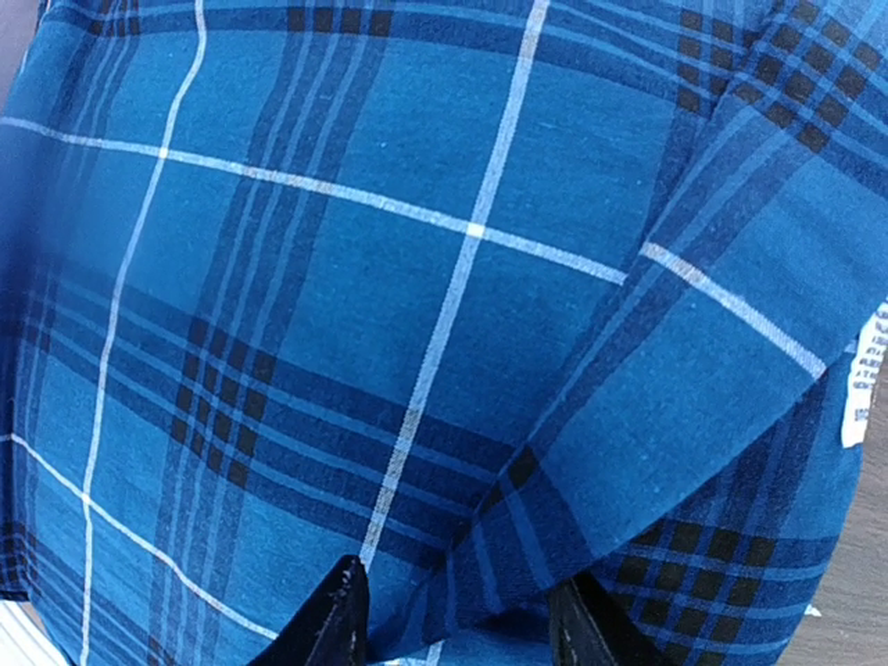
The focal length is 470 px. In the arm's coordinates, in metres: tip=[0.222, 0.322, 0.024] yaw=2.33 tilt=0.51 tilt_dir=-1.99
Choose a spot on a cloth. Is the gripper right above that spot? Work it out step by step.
Cloth: at (436, 290)
Where the gripper would land: (458, 582)
Gap right in the picture ≈ -0.007 m
Gap up in the picture ≈ 0.064 m
Picture right, in the arm's axes = (cos(yaw), sin(yaw)) = (cos(2.33), sin(2.33)) = (-0.688, 0.725)
Picture up, in the arm's axes = (-sin(yaw), cos(yaw)) = (-0.725, -0.688)
Move = gap right × picture right + gap up × picture up = -0.007 × (-0.688, 0.725) + 0.064 × (-0.725, -0.688) = (-0.042, -0.049) m
Goal = tip + move = (0.222, 0.322) + (-0.042, -0.049) = (0.180, 0.273) m
Length of the move = √((-0.042)² + (-0.049)²) = 0.065 m
Lined up (within 0.02 m)? 0.065 ≥ 0.02, so no
